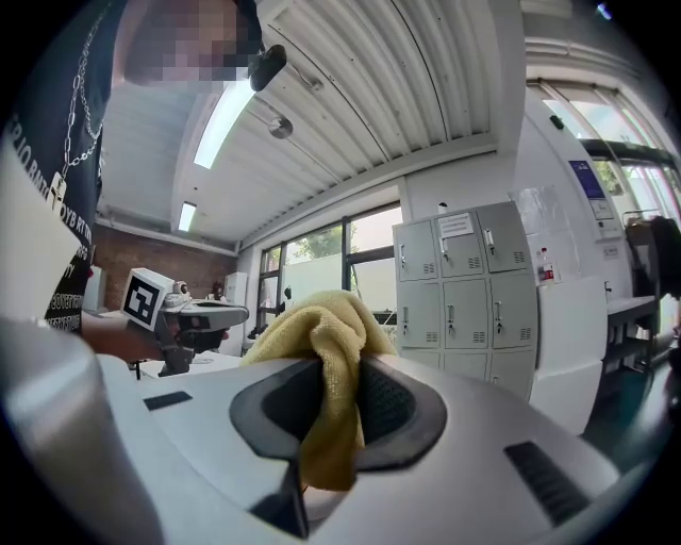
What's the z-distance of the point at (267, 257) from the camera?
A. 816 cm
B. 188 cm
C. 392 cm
C

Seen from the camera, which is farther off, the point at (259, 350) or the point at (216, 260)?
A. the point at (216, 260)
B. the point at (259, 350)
A

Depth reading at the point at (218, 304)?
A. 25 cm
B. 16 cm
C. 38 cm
A

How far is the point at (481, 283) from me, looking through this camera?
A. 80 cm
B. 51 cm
A

